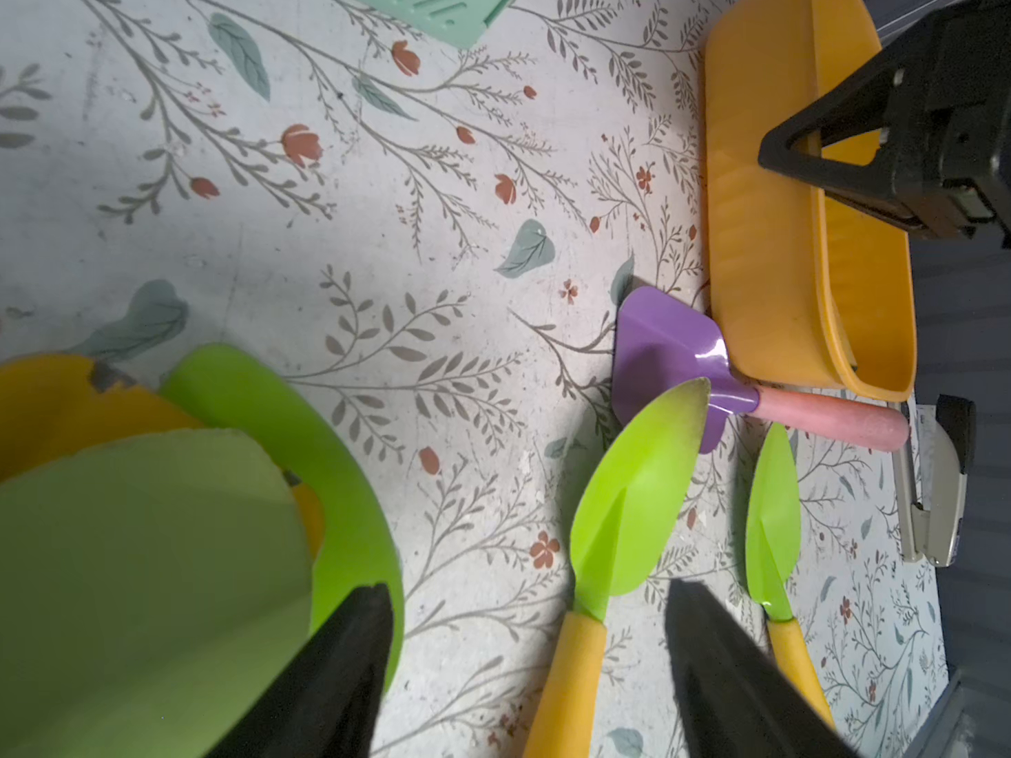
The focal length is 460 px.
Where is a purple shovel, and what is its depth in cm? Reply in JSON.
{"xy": [668, 340], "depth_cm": 23.7}
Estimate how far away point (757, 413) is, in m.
0.26
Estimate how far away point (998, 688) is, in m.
0.50
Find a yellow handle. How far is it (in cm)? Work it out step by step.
Position in the image: (562, 725)
Opposite edges: (545, 683), (595, 698)
Apparent size = √((595 − 545)² + (698 − 683)²) = 52 px
Actual size ≈ 1.8 cm
Depth = focal length × actual size ÷ apparent size = 460 × 1.8 ÷ 52 = 15.9 cm
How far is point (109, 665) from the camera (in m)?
0.08
